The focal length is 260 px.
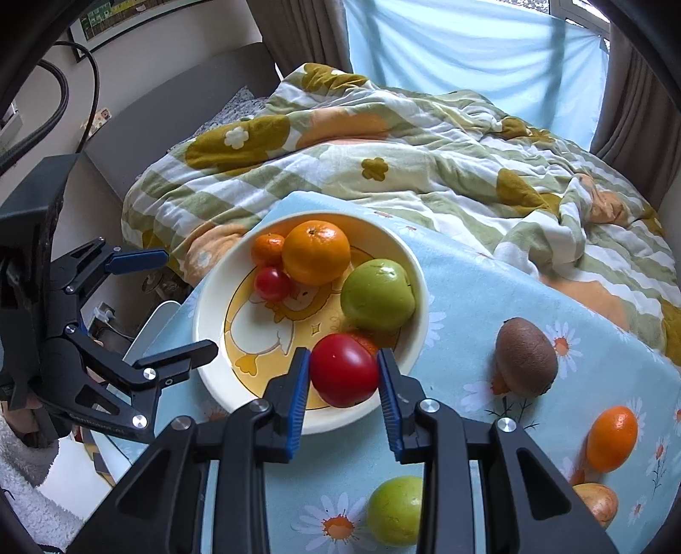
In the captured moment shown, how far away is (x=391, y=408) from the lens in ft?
0.257

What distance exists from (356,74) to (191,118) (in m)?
0.721

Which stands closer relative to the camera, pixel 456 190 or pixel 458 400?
pixel 458 400

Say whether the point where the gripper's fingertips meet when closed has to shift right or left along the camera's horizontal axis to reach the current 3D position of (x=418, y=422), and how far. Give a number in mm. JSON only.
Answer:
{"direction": "right", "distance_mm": 23}

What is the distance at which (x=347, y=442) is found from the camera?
171mm

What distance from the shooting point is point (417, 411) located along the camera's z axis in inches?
2.86

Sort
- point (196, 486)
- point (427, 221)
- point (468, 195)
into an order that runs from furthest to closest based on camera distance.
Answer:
point (468, 195) → point (427, 221) → point (196, 486)

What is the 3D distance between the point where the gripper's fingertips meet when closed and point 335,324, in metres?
0.087

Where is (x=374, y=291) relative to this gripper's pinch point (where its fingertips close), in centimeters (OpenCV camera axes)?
(2.1, -3.6, 4.3)

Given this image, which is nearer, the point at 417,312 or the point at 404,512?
the point at 404,512

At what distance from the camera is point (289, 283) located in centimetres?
22.7

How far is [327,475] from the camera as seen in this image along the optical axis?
6.29 inches

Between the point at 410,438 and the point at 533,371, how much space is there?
140 millimetres

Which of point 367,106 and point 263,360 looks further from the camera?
point 367,106

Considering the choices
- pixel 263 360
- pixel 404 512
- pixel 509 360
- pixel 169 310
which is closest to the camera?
pixel 404 512

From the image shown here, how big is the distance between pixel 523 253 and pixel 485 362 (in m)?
0.260

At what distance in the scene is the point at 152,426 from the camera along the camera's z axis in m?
0.084

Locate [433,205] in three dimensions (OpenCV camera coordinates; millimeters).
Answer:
(197, -182, 511)

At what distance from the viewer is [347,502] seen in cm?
14.6

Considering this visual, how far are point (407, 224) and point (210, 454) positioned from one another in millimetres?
278

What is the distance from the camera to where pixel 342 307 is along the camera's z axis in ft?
0.625

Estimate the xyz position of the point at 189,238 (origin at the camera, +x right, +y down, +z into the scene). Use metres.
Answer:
(-0.411, -0.142, 0.611)

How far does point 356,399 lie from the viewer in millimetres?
101

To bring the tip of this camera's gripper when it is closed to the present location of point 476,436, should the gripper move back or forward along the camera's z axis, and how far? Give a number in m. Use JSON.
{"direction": "back", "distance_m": 0.066}

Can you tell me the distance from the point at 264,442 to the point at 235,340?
17.5cm

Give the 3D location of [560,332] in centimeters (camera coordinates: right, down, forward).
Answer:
(20.4, 3.9, 17.7)
